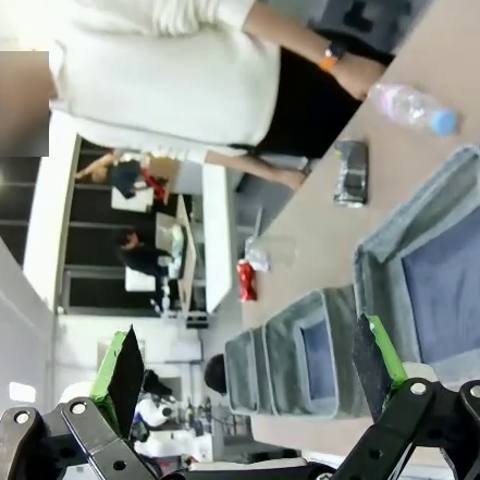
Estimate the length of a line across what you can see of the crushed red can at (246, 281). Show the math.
Actual size ≈ 12.2 cm
Edges: (245, 260), (247, 300)
Apparent size = √((247 − 245)² + (300 − 260)²) = 40 px
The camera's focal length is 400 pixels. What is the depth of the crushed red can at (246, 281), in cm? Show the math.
Depth = focal length × actual size ÷ apparent size = 400 × 12.2 ÷ 40 = 122.0 cm
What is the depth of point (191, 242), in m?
3.204
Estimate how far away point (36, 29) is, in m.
3.476
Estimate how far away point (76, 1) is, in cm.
69.2
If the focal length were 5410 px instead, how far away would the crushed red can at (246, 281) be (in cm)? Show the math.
Depth = focal length × actual size ÷ apparent size = 5410 × 12.2 ÷ 40 = 1650.0 cm
